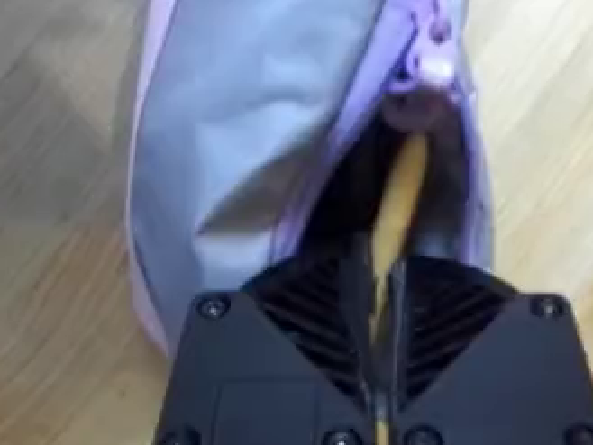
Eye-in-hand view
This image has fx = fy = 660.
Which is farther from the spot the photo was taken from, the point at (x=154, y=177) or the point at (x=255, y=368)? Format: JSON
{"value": "point at (x=154, y=177)"}
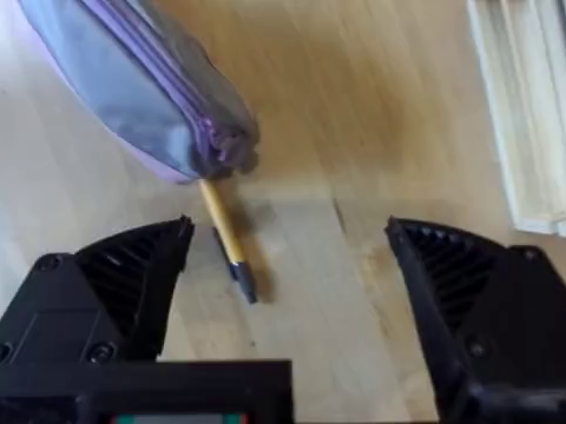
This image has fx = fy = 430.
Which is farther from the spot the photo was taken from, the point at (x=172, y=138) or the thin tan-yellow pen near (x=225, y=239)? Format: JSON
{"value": "thin tan-yellow pen near (x=225, y=239)"}
